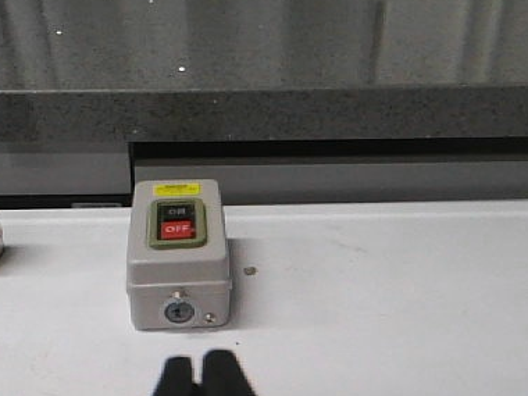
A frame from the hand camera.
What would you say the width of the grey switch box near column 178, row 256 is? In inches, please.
2.2
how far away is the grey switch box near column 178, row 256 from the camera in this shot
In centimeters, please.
37.5
